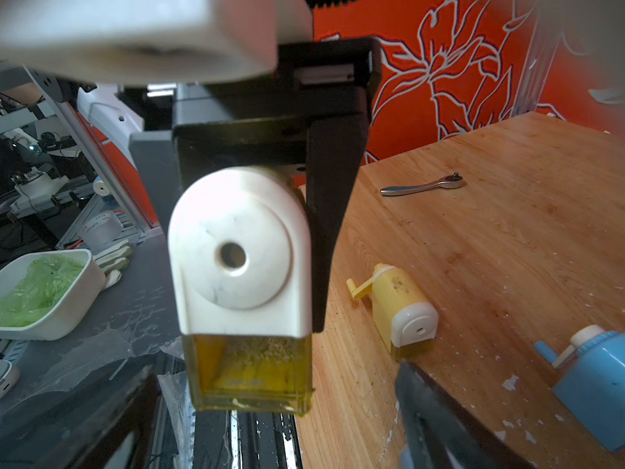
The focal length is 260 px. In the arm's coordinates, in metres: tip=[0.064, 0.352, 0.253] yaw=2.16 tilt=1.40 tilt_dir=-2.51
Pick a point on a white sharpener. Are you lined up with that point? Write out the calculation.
White sharpener: at (240, 251)
Spot straight below the gripper: (278, 378)
Error right in the picture ≈ 0.000 m
Error up in the picture ≈ 0.012 m
Picture right, in the arm's axes = (cos(yaw), sin(yaw)) = (cos(2.16), sin(2.16)) = (-0.556, 0.831)
Picture up, in the arm's axes = (-sin(yaw), cos(yaw)) = (-0.831, -0.556)
Move = error right * picture right + error up * picture up = 0.000 * (-0.556, 0.831) + 0.012 * (-0.831, -0.556) = (-0.010, -0.007) m
New position = tip + move = (0.064, 0.352) + (-0.010, -0.007) = (0.054, 0.345) m
Length of the move = sqrt((-0.010)^2 + (-0.007)^2) = 0.012 m
Lined up (within 0.02 m)? 0.012 < 0.02, so yes
